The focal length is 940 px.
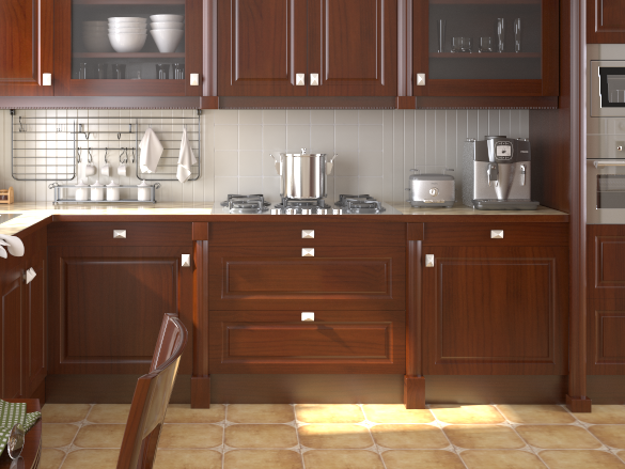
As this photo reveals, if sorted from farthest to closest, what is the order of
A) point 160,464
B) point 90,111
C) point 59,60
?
point 90,111 > point 59,60 > point 160,464

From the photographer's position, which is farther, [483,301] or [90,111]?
[90,111]

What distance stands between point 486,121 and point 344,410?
1.55m

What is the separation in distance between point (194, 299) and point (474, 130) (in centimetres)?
161

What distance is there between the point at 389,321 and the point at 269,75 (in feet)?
3.81

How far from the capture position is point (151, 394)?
3.46 feet

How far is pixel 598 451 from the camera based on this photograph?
3.66 m

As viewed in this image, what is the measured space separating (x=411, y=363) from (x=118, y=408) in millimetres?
1244

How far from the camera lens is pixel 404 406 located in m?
4.14

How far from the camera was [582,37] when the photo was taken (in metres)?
3.94

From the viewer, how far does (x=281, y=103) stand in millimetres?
4083

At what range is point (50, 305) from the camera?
13.1ft

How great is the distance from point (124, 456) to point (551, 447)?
2.89 m

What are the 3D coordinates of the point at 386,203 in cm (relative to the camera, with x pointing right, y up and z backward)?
(34, 15, -448)

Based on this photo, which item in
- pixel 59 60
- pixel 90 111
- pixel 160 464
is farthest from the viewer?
pixel 90 111

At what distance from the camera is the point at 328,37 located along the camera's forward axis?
4.05 metres

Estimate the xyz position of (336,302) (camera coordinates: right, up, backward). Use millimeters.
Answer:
(96, -284, -4071)

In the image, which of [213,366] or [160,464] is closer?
[160,464]

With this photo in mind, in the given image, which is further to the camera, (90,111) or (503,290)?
(90,111)

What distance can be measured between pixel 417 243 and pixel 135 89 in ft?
4.50

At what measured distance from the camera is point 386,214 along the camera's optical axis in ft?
13.1

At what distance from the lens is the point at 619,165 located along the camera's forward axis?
160 inches

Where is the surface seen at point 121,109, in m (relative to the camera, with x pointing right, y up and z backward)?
(-0.91, 0.59, -4.42)
